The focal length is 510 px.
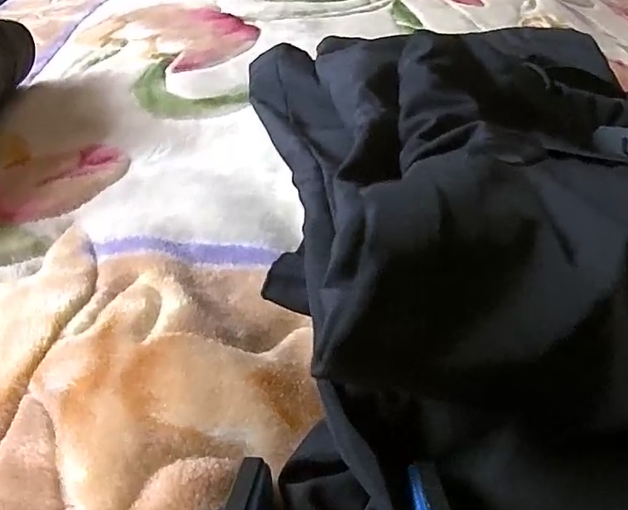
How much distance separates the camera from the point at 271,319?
17.6cm

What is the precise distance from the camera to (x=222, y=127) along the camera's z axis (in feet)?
0.91

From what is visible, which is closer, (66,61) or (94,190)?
(94,190)

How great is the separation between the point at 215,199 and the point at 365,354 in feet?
0.49

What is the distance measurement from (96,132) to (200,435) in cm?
21.4

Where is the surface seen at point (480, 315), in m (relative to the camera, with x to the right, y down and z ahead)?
(0.036, 0.012, 0.105)

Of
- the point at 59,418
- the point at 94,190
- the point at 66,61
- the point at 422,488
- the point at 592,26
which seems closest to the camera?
the point at 422,488

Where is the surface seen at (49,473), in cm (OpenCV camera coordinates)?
(-6.8, 5.2, 10.8)

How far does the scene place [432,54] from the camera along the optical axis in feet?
0.66

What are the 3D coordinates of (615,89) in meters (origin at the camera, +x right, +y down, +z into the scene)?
(0.191, -0.117, 0.279)

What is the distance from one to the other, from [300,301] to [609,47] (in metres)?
0.56

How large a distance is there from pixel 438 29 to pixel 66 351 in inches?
16.65

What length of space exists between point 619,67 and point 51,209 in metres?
0.55

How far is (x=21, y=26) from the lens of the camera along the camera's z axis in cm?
28.8

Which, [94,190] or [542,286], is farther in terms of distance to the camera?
[94,190]

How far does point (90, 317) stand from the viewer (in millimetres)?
156

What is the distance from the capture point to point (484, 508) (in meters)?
0.11

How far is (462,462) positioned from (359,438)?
0.098ft

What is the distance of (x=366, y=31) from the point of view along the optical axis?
407 mm

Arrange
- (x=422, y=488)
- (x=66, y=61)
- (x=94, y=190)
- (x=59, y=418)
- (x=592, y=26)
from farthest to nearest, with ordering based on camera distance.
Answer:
(x=592, y=26), (x=66, y=61), (x=94, y=190), (x=59, y=418), (x=422, y=488)

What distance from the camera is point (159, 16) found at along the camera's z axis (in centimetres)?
40.3

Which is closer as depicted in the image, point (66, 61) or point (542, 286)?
point (542, 286)

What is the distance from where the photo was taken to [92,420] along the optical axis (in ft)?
0.39
